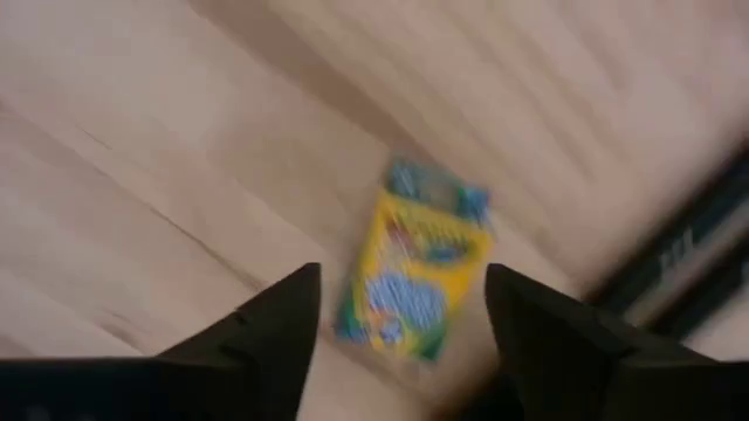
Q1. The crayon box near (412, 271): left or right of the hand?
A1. From what I can see, right.

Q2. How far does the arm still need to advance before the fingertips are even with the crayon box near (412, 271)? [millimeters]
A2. 116 millimeters from the fingertips.

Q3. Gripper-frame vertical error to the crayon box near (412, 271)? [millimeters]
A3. Move the gripper 63 millimeters down.

